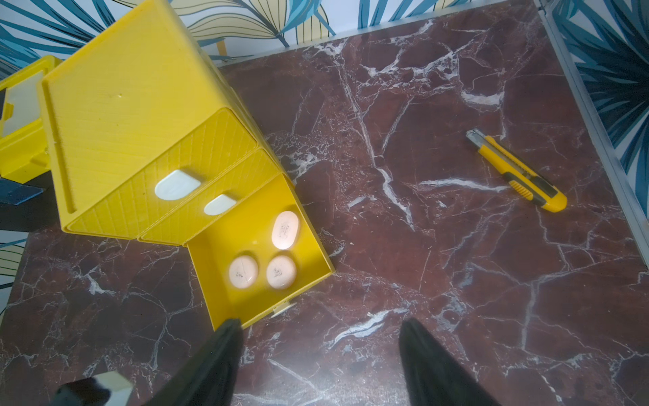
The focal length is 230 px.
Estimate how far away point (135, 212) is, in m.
0.24
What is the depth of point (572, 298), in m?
0.30
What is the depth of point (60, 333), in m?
0.44
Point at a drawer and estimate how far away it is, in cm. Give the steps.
Position in the image: (210, 150)
Endpoints: (99, 234), (243, 126)
Size in the image = √((243 - 99)² + (234 - 126)²) = 180 px
Actual size ≈ 18.4 cm
Depth = focal length × actual size / size in the image = 230 × 18.4 / 180 = 23.5 cm
